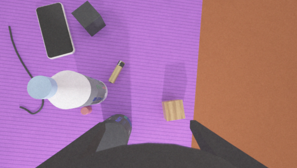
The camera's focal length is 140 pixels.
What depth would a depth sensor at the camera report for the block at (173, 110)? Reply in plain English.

Looks like 351 mm.

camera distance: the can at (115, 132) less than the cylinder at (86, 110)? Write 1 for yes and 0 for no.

1

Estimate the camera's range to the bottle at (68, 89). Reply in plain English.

Around 213 mm.

